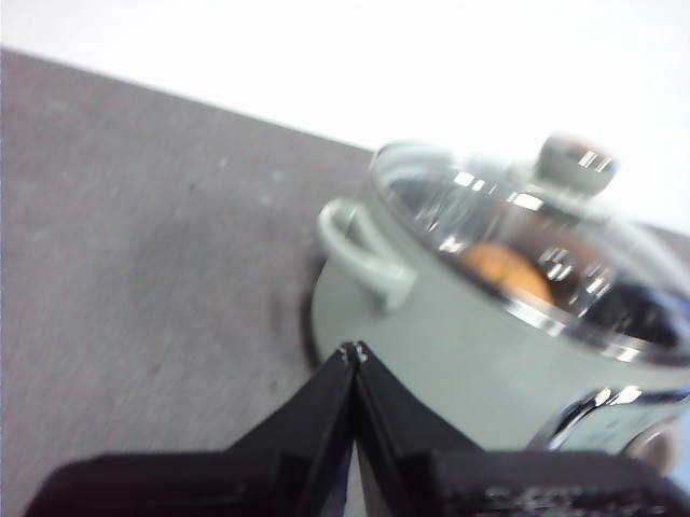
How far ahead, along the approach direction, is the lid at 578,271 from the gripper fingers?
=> Counting only the direction the gripper points, the lid at 578,271 is ahead of the jaw tips by 26 centimetres.
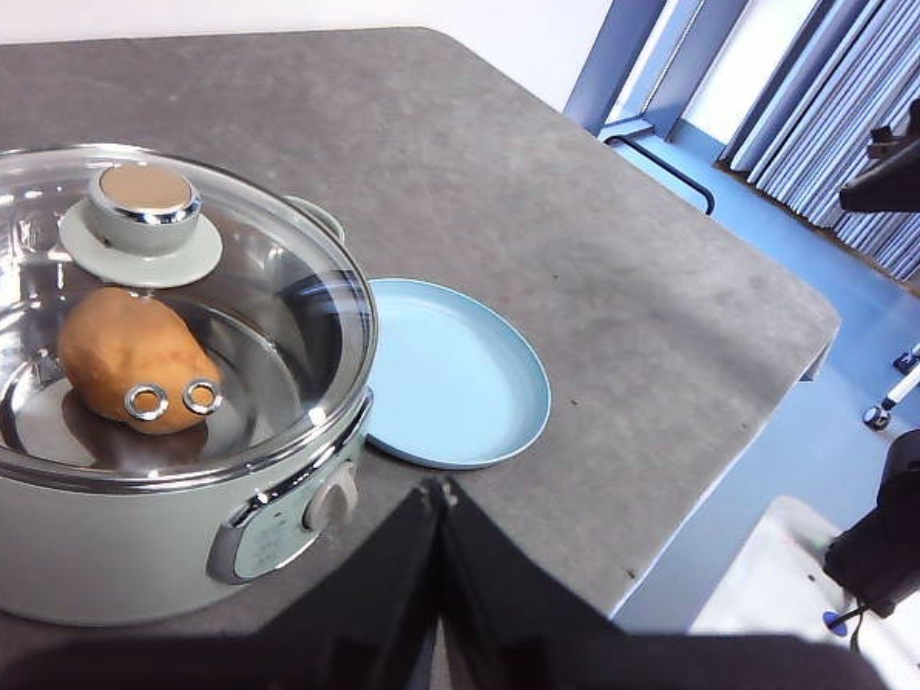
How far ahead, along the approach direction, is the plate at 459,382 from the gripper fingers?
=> Counting only the direction the gripper points, the plate at 459,382 is ahead of the jaw tips by 42 centimetres.
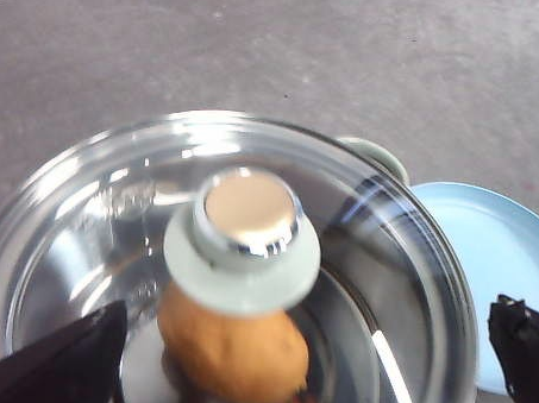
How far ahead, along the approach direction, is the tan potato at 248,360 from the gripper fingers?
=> Counting only the direction the gripper points, the tan potato at 248,360 is ahead of the jaw tips by 12 centimetres.
